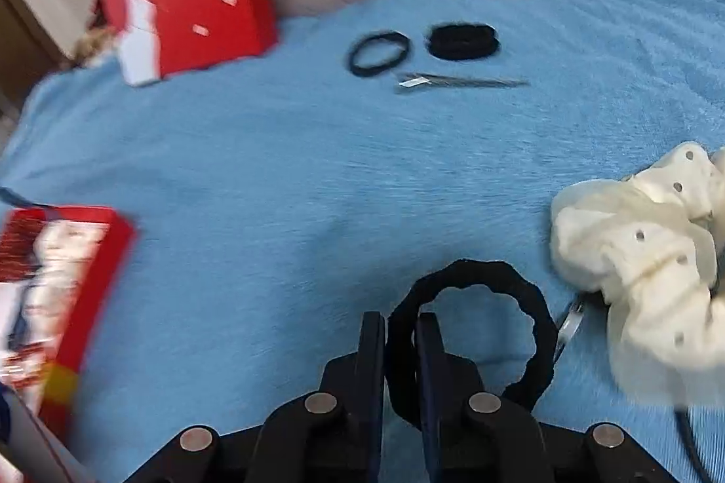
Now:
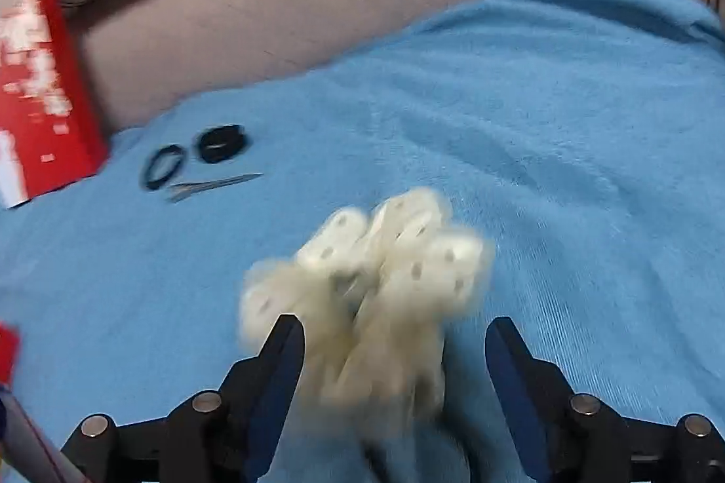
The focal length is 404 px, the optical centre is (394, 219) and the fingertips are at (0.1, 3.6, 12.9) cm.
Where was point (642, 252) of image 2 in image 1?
out of view
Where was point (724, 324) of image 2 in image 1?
out of view
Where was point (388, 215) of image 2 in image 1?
out of view
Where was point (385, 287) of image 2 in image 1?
out of view
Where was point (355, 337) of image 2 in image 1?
out of view
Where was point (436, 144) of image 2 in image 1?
[722, 104]
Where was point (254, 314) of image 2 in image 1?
[627, 240]
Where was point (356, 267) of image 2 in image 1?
[709, 210]
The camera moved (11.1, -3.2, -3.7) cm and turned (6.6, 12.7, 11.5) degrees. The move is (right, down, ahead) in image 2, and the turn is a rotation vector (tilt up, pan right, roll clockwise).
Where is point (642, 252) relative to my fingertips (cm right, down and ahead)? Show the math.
In image 1: out of view, so can't triangulate
Depth by eye ≈ 18.0 cm
Right of the camera ≈ 12.8 cm
Down from the camera ≈ 1.7 cm
Offset = (right, down, depth) − fingertips = (12.8, 1.7, 18.0) − (0.1, 3.6, 12.9) = (12.7, -1.9, 5.1) cm
If I closed now, would that point be between the fingertips? no
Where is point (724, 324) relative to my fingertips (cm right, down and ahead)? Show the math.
In image 1: out of view, so can't triangulate
Depth by eye ≈ 14.3 cm
Right of the camera ≈ 16.2 cm
Down from the camera ≈ 5.2 cm
Offset = (right, down, depth) − fingertips = (16.2, 5.2, 14.3) − (0.1, 3.6, 12.9) = (16.1, 1.6, 1.4) cm
If I closed now, would that point be between the fingertips? no
